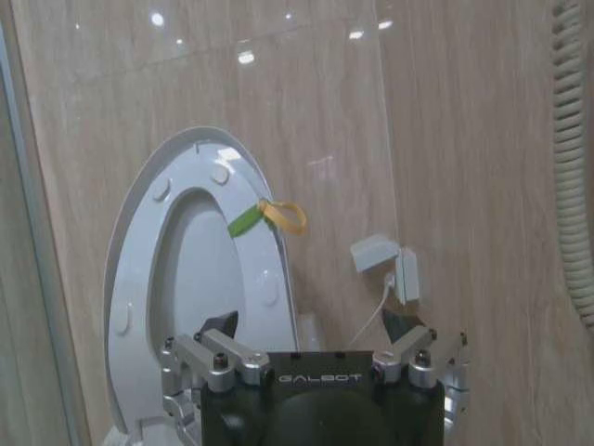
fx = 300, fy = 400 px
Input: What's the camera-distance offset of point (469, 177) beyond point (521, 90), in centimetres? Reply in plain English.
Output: I'd say 13.0 centimetres.
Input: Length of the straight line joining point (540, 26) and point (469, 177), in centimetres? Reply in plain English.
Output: I'd say 18.8 centimetres.
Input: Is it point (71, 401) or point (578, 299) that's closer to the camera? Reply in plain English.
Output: Point (578, 299) is closer to the camera.
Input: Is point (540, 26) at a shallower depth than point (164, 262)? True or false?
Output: true
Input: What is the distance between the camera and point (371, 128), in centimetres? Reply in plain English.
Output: The depth is 83.4 centimetres.
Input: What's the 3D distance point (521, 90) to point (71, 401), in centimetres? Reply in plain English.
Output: Roughly 123.2 centimetres.
